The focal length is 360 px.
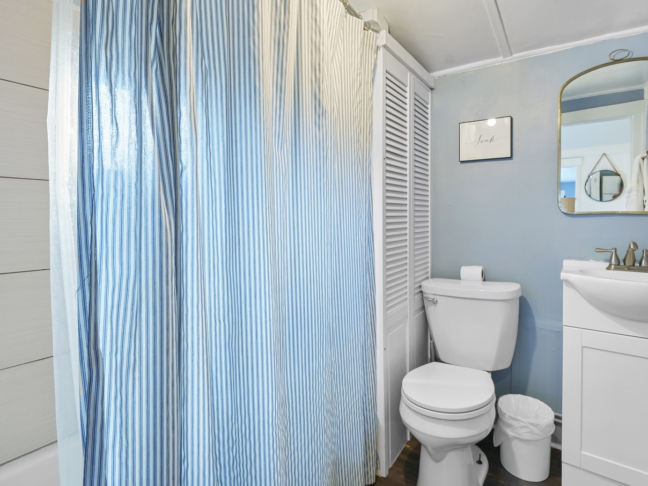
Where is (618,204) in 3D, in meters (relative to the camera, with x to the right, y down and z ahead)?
(1.46, -0.19, 1.63)

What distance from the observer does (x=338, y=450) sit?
4.58 feet

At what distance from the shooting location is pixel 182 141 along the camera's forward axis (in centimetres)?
86

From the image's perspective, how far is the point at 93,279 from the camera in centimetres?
72

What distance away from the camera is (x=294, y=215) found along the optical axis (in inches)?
47.7

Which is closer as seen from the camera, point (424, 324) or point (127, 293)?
point (127, 293)

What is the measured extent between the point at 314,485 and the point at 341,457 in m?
0.18

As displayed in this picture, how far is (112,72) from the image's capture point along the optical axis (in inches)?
29.0

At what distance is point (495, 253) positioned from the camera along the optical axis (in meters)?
1.99

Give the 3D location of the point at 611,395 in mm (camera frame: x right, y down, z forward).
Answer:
(1169, 620, 1353)

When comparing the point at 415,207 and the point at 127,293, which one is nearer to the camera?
the point at 127,293

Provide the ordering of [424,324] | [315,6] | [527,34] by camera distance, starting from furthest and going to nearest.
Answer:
[424,324] → [527,34] → [315,6]

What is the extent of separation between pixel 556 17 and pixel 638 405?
5.59 ft

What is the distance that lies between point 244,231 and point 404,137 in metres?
1.20

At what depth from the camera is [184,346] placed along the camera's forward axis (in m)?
0.88

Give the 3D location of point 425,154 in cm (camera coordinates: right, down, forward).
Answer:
(63, -55, 214)

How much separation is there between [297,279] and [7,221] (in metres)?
0.86

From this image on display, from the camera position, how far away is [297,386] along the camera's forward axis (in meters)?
1.20

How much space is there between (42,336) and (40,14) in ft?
3.29

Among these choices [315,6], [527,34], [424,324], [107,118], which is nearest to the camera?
[107,118]

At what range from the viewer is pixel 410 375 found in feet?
5.52

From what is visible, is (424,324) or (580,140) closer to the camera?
(580,140)

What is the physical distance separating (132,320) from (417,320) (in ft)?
5.16
